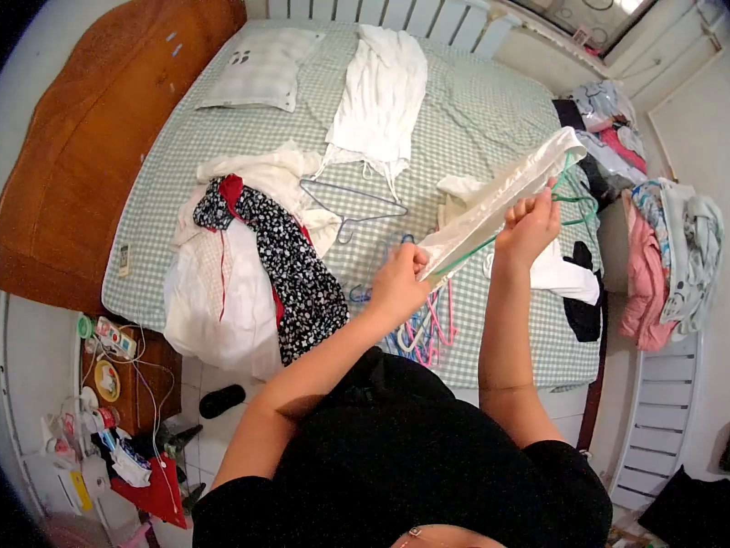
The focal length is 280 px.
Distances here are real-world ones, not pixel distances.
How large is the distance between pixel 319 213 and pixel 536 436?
824 mm

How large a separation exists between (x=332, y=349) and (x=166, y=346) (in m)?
1.369

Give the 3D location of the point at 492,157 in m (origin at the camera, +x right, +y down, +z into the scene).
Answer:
(0.534, -0.496, 1.031)

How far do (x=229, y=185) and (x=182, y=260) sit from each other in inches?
11.19

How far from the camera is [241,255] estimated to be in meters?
0.784

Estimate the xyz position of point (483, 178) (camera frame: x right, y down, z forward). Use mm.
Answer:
(466, -379, 997)

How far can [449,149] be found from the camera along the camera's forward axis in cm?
104.6

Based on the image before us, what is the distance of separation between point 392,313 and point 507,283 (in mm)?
156

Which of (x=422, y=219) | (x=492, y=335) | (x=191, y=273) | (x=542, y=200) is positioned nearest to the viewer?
(x=542, y=200)

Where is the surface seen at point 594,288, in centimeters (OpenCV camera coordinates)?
(100.2, 6.9, 92.7)

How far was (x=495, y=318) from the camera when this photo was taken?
1.162 feet

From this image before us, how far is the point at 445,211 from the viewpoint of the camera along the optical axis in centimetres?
95.3

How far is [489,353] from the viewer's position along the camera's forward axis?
0.365 meters

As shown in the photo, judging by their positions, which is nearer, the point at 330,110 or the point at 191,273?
the point at 191,273

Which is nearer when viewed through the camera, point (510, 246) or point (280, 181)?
point (510, 246)

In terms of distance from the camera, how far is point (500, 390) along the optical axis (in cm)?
34.1

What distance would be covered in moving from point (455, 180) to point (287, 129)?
66.7 centimetres

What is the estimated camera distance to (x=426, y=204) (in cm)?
97.3

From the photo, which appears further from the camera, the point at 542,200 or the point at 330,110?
the point at 330,110

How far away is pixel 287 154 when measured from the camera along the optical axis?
35.24 inches

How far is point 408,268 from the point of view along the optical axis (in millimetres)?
378

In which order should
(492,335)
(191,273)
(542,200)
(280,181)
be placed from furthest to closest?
(280,181) → (191,273) → (492,335) → (542,200)

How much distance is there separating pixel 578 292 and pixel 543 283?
194 mm
